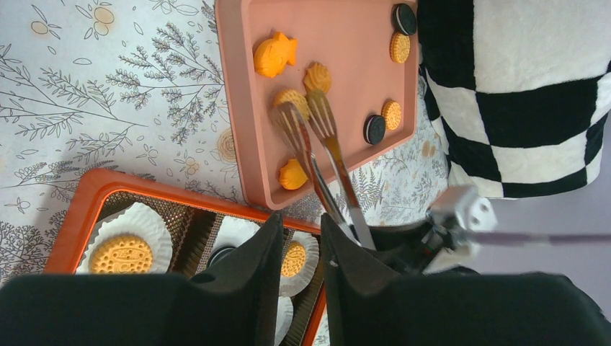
How far off is the tray at column 342, row 32 from the hand's fingertips? Measure in centimeters. No need to be exact. Write numbers in words.

thirty-two centimetres

How far should the end effector advance along its axis to be level with the white paper liner at column 136, row 221? Measure in centimeters. No need to be exact. Write numbers in words.

six centimetres

How much space is there between your fingertips and the round orange cookie at column 122, row 256? Measure in centimeters. No need to be exact. Write numbers in words.

twenty centimetres

Give the horizontal offset in the image from the fingertips to the white paper liner at column 136, row 221. Measure in centimeters. No need to be exact. Write numbers in words.

fifteen centimetres left

